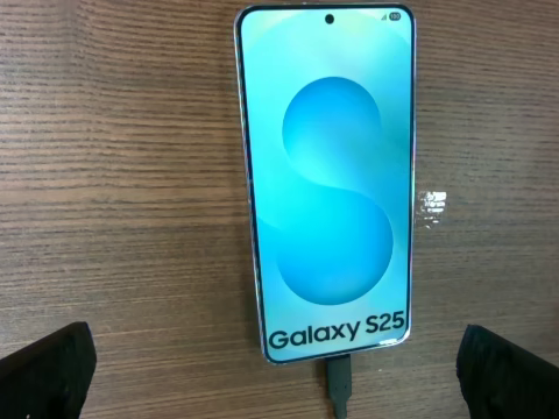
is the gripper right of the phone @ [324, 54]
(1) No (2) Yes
(1) No

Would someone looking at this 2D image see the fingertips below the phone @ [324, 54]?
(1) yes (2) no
(1) yes

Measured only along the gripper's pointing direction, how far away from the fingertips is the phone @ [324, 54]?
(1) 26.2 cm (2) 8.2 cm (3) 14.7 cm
(2) 8.2 cm

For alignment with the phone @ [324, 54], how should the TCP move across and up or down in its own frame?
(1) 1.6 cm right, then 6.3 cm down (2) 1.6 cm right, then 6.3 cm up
(2) 1.6 cm right, then 6.3 cm up

